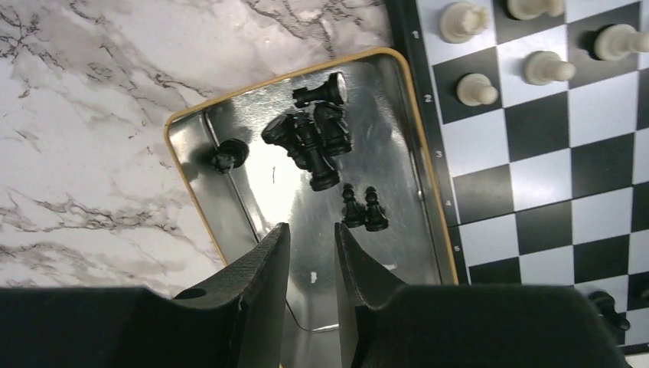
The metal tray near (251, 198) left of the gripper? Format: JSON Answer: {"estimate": true}
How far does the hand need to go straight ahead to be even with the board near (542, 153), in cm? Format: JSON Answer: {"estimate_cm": 4.7}
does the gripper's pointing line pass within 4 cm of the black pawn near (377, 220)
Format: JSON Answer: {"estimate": false}
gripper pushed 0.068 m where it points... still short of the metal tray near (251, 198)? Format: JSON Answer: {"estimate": false}
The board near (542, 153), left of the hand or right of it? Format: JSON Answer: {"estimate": "right"}
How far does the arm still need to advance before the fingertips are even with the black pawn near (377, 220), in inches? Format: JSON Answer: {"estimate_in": 1.4}
